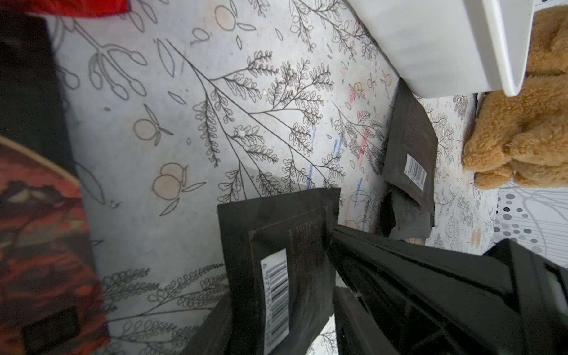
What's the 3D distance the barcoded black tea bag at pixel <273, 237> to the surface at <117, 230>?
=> 5.5 cm.
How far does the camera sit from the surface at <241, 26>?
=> 9.3 cm.
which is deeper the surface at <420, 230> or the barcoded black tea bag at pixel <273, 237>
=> The surface at <420, 230>.
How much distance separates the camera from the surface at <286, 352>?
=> 9.4 cm.
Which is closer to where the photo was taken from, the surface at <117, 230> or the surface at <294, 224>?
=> The surface at <117, 230>.
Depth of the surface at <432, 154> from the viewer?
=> 19.9 cm.
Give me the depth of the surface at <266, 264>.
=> 8.3 cm.
